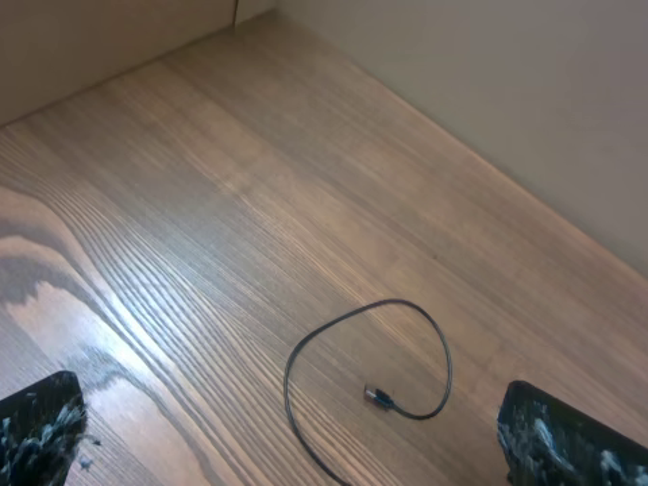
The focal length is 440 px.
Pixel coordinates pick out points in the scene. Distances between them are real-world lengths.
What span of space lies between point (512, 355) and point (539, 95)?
37.3cm

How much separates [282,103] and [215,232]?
0.27m

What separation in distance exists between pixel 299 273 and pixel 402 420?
19.9 cm

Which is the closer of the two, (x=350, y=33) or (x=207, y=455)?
(x=207, y=455)

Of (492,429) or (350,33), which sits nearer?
(492,429)

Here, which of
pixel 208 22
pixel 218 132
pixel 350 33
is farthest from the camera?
pixel 350 33

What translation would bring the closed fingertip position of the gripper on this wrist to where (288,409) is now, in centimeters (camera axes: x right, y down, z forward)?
(-3.0, 13.3, 34.2)

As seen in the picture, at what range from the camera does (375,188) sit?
0.64 m

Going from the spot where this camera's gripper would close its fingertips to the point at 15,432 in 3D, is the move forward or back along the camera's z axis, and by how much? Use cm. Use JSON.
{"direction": "back", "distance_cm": 2.6}

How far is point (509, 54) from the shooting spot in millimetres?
637

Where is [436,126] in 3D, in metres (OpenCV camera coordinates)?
(0.190, -0.198, 0.755)

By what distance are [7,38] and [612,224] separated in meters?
0.85

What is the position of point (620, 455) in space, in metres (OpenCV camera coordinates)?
(0.043, 0.031, 0.065)

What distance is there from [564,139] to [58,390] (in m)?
0.73

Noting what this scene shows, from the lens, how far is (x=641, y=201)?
651 millimetres

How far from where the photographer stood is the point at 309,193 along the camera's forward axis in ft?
1.96

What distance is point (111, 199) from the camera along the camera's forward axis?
0.51 m

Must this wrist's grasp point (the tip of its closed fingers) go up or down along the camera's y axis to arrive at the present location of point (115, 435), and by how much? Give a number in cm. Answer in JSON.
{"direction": "down", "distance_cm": 14.1}

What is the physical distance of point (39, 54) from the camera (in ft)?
1.64

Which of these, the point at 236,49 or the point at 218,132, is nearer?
the point at 218,132

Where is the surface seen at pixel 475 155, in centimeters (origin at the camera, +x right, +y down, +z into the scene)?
(25.1, -14.5, 74.3)

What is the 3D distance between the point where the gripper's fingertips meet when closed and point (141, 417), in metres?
0.37

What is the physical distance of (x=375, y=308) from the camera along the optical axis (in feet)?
1.74

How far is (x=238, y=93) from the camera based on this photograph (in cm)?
66.3

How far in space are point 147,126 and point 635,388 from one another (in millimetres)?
725

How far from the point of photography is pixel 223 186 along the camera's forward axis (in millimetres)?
563

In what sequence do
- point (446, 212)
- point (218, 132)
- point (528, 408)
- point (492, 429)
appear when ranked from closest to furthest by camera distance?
point (528, 408) < point (492, 429) < point (218, 132) < point (446, 212)
